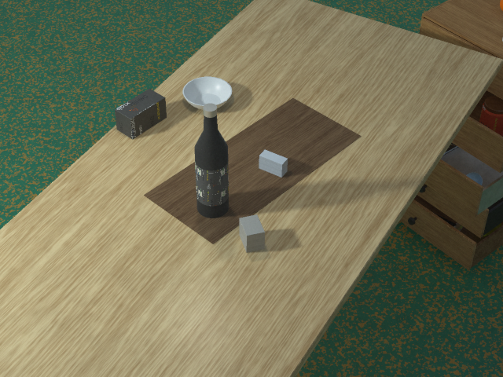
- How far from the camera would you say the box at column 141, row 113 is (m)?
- Around 2.43 metres.
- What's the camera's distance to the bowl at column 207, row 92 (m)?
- Around 2.60 metres.
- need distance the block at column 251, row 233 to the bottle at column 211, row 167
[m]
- Around 0.17 metres.
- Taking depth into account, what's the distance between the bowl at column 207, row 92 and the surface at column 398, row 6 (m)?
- Around 2.03 metres.
